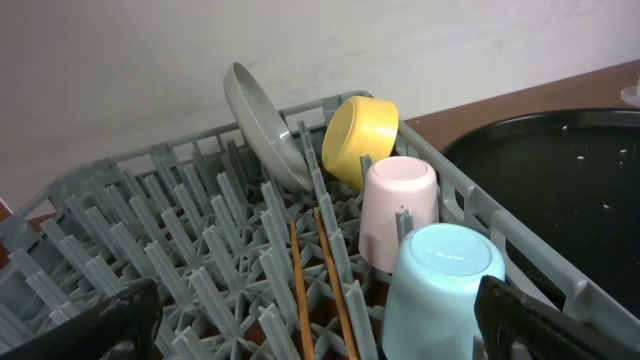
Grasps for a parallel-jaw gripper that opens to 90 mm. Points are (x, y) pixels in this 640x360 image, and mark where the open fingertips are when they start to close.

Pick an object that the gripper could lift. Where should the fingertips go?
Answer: [[141, 289], [188, 250]]

